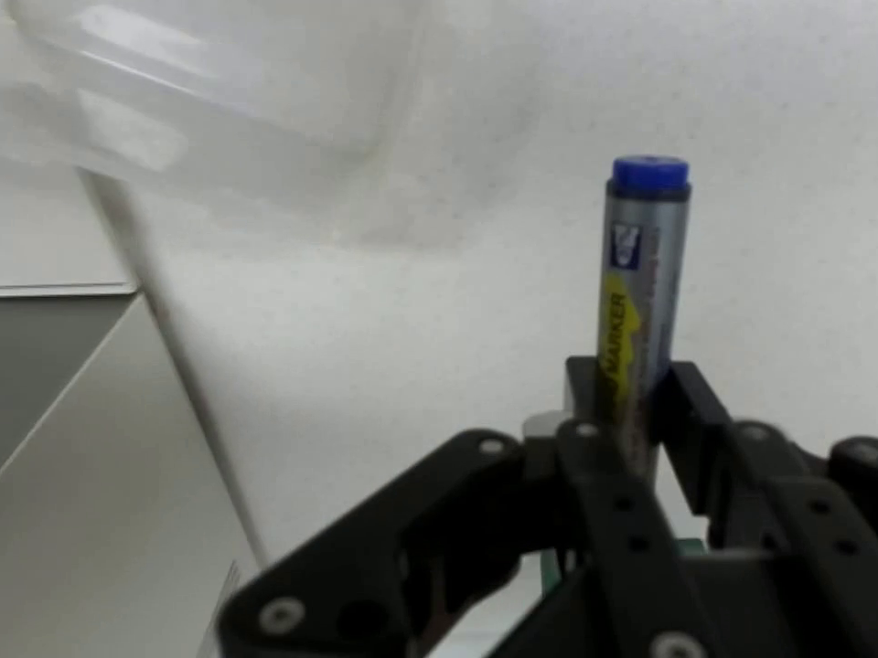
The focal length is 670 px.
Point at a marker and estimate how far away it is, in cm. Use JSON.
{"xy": [646, 204], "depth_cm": 14.0}
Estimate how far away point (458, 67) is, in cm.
28.9
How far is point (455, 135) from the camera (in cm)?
30.7
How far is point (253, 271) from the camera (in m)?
0.348
